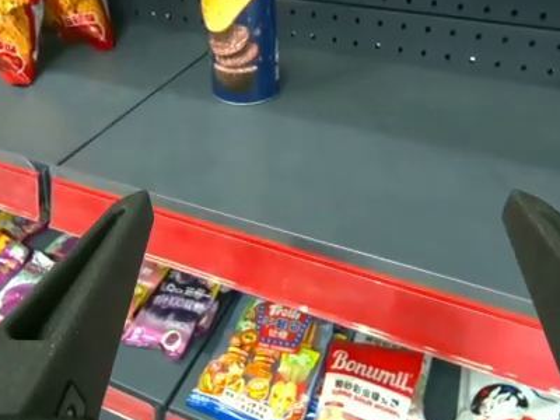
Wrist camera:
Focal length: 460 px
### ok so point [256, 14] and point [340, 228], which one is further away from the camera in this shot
Point [256, 14].

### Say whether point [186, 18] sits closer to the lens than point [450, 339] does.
No.

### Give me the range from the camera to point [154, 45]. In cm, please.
About 54.7 centimetres.

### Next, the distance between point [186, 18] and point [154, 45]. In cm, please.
About 5.9 centimetres.

